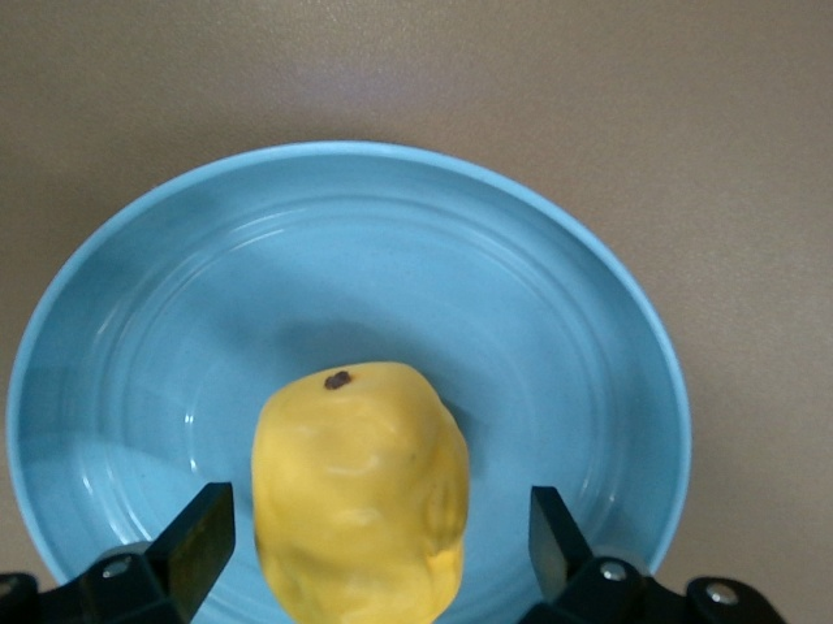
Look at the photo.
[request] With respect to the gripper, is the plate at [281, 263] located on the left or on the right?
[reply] left
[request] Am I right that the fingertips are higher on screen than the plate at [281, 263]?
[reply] no
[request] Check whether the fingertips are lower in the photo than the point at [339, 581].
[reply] no
